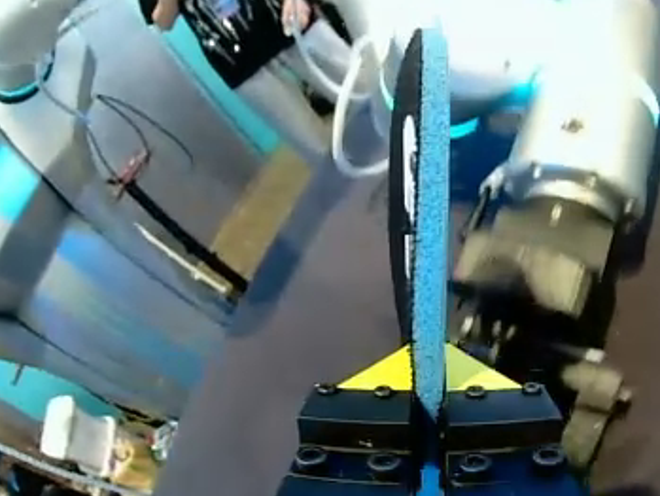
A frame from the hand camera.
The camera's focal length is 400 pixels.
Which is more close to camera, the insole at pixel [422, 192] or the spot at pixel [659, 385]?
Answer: The insole at pixel [422, 192].
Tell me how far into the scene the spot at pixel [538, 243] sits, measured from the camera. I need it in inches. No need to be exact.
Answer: Roughly 7 in.
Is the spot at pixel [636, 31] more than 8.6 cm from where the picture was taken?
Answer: Yes.
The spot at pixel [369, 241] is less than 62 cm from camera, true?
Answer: Yes.
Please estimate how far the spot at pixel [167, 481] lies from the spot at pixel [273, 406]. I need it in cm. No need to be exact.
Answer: Roughly 20 cm.
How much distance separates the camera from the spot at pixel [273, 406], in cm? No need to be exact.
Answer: Roughly 37 cm.
